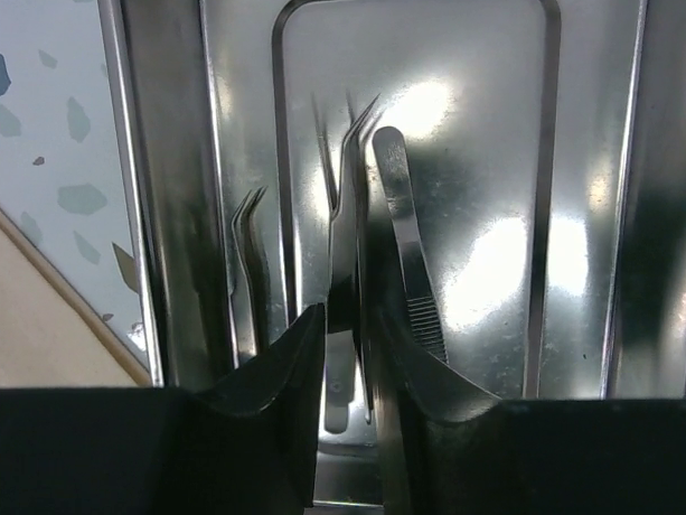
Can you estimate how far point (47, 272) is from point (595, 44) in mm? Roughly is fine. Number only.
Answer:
221
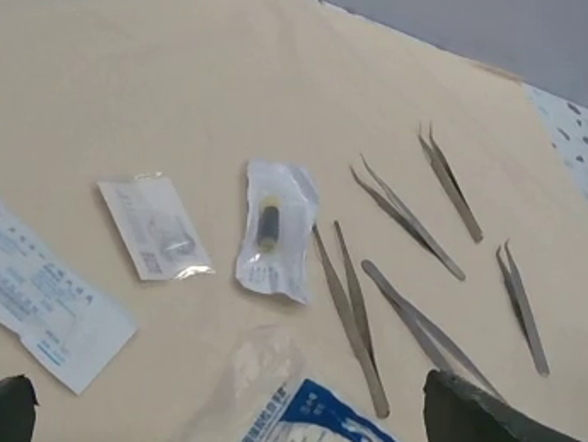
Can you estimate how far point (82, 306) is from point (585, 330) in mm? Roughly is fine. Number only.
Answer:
392
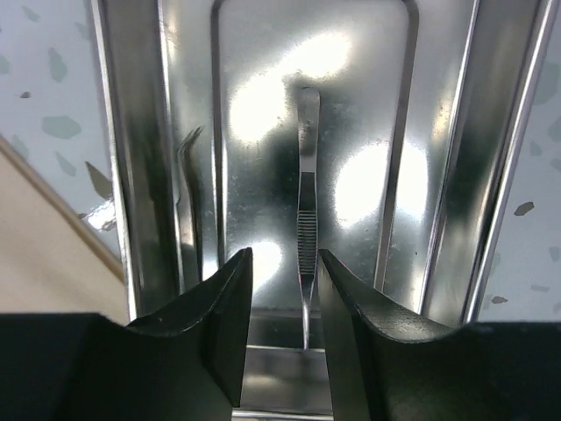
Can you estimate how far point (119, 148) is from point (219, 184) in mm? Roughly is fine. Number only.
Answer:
58
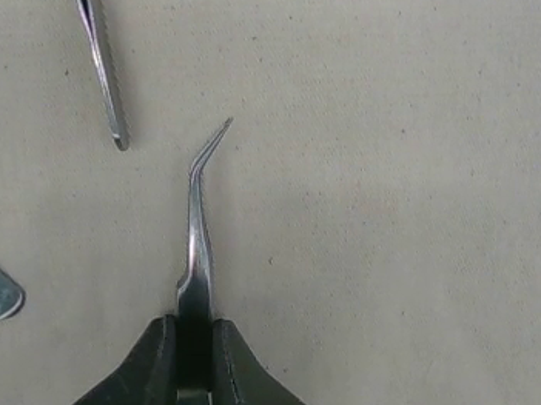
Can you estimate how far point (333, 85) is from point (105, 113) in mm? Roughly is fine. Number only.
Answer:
52
